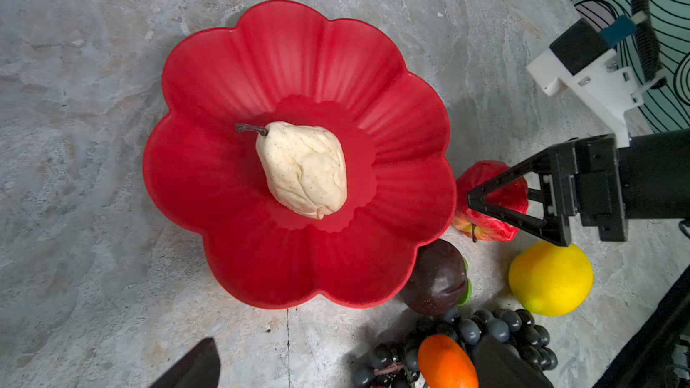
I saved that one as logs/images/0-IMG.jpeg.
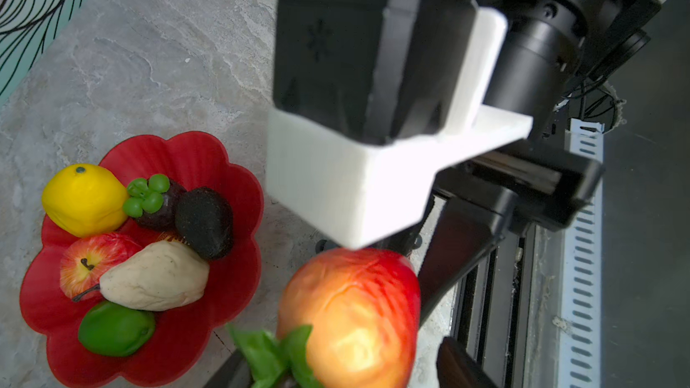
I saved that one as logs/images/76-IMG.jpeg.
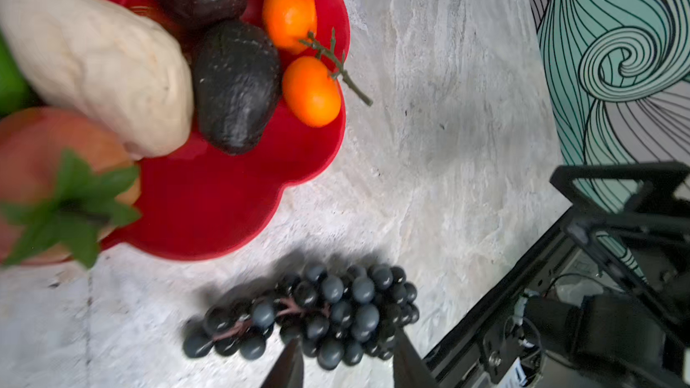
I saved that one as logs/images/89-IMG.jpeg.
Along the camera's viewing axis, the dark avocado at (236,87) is 165 mm out.
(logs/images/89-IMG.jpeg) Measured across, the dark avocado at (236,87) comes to 52 mm.
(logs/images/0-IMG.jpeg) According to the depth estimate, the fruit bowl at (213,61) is 232 mm from the camera.
